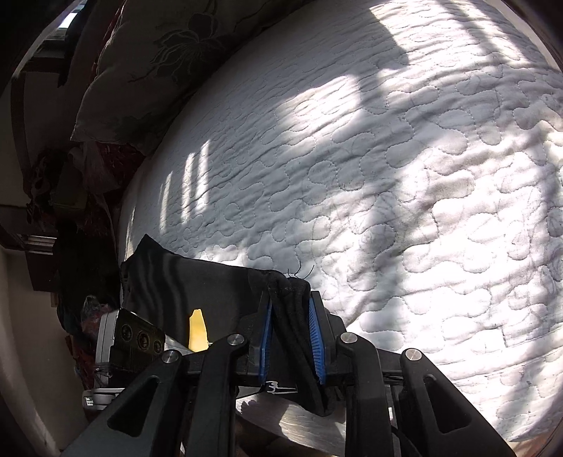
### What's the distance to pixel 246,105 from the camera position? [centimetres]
about 20.0 cm

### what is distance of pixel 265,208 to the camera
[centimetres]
about 17.3 cm

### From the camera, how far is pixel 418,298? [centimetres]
about 10.0 cm

